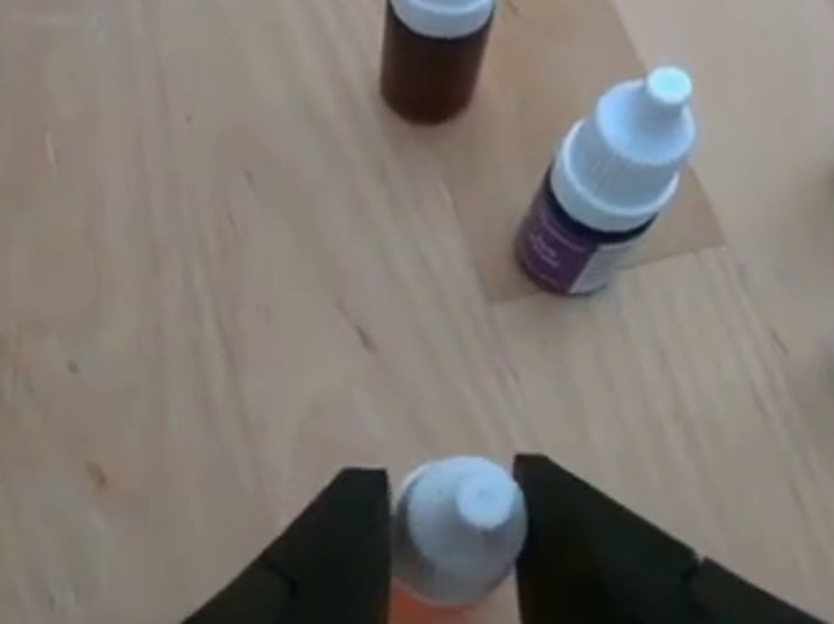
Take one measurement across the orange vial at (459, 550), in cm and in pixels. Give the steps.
Physical span: about 1.7 cm
Opposite edges: (459, 456), (459, 605)
Span in pixels = 605 - 456 = 149 px
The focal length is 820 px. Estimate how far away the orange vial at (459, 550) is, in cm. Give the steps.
Depth = focal length * physical span / span in pixels = 820 * 1.7 / 149 = 9.4 cm
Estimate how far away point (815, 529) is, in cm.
12.9
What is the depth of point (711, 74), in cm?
16.1
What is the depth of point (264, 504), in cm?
12.7
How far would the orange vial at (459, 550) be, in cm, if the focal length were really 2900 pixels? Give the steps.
Depth = focal length * physical span / span in pixels = 2900 * 1.7 / 149 = 33.1 cm
